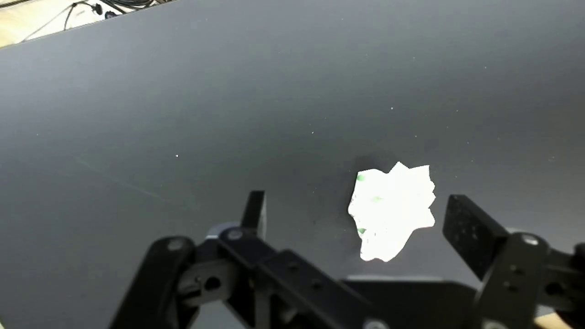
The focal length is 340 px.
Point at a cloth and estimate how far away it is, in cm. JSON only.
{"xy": [395, 209], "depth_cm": 54.9}
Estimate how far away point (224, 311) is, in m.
0.590
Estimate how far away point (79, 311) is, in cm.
56.1
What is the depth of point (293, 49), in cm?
45.2
